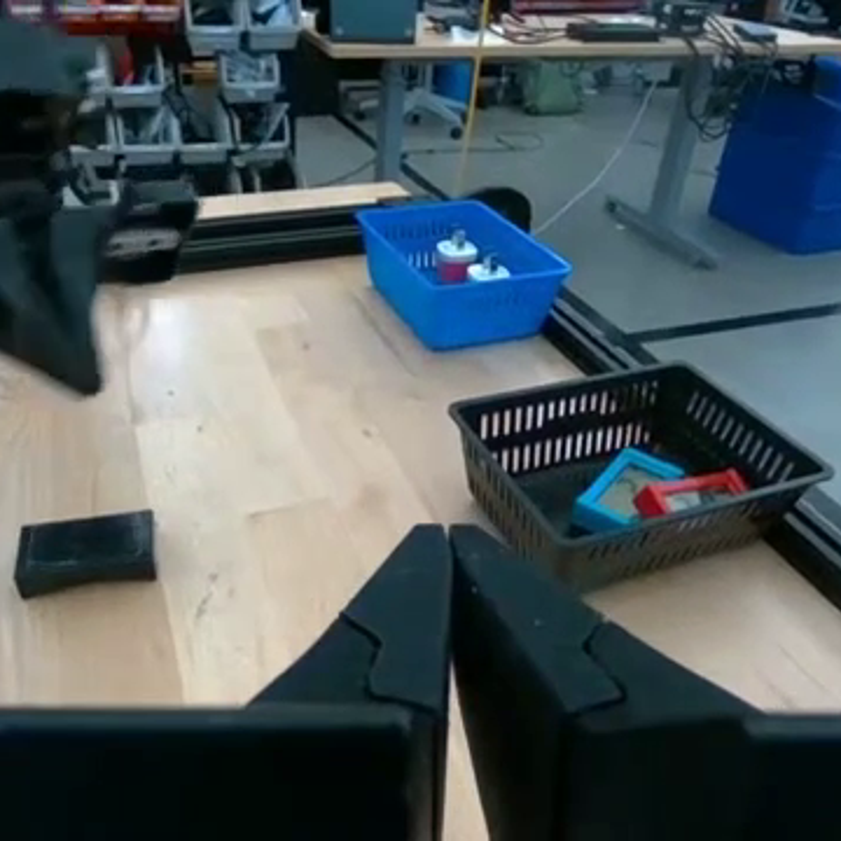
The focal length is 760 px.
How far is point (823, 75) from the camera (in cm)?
268.5
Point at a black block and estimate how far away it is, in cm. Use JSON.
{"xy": [87, 554], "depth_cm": 34.6}
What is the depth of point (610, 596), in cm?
35.6
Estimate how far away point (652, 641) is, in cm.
33.6
